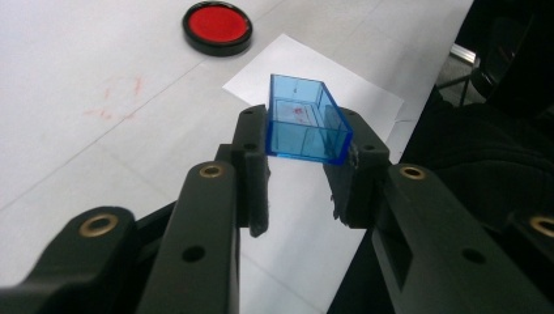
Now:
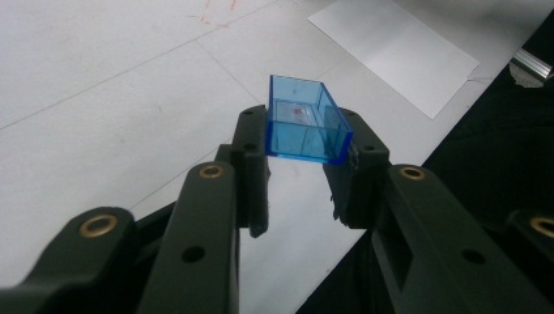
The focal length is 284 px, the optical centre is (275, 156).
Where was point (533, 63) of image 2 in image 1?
[460, 51]
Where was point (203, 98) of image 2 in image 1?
hidden
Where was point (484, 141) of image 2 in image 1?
hidden
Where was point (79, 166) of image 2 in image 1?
out of view
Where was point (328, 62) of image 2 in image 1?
hidden
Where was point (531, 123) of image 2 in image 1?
[461, 159]
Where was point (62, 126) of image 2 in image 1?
out of view
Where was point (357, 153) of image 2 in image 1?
on the gripper
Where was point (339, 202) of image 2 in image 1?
on the gripper
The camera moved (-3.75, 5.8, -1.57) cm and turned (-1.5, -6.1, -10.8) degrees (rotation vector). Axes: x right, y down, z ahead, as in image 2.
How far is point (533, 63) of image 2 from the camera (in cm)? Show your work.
In image 1: (460, 51)
Lens distortion: small
Corrected for the turn = (460, 51) rotated by (1.5, 6.1, 10.8) degrees = (528, 76)
Shift in y = 76 − 63 = 13 px
Pixels from centre = 76 − 156 = -80 px
Depth = (focal length × move down − pixels from centre × move ahead) / shift = (284 × 5.8 − (-80) × (-1.57)) / 13 = (1647.2 − 125.6) / 13 = 1521.6 / 13 = 117.0 cm
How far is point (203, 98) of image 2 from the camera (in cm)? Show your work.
In image 1: hidden, so can't triangulate
Depth ≈ 20.8 cm
